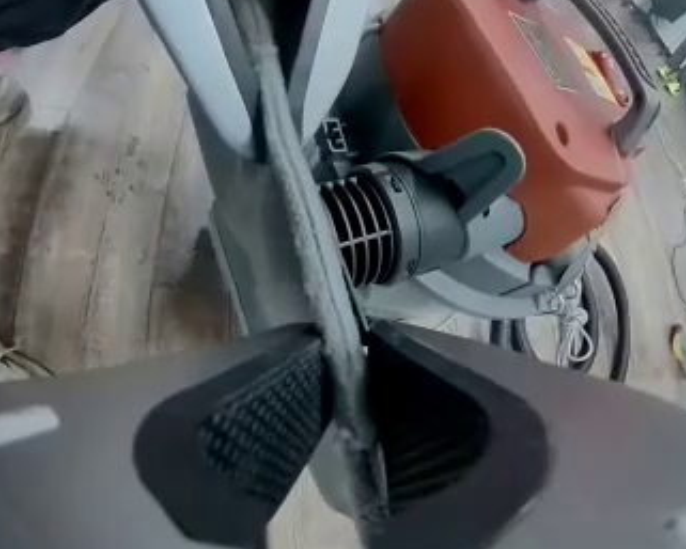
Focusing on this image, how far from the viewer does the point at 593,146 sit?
0.14 metres

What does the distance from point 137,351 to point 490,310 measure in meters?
0.45

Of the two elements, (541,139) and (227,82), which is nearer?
(227,82)

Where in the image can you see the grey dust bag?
[291, 167]

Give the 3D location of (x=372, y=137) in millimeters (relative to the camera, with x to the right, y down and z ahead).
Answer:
(19, -86, 190)

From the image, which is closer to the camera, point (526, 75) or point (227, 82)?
point (227, 82)

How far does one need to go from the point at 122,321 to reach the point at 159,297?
6.2 centimetres

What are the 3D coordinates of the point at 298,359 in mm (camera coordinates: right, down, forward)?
(-13, 25, 97)

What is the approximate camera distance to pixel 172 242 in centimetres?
46.4

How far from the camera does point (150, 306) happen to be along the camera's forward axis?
442 millimetres

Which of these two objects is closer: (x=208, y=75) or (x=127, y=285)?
(x=208, y=75)

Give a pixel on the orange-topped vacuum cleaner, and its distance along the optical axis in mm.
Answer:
[526, 105], 122 mm

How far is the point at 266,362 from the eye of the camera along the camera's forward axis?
0.300ft

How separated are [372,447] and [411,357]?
0.04 m

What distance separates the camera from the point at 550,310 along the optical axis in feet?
0.82

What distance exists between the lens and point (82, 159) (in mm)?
424

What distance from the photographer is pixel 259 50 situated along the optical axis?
0.322 ft

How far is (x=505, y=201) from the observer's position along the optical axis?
0.523 feet
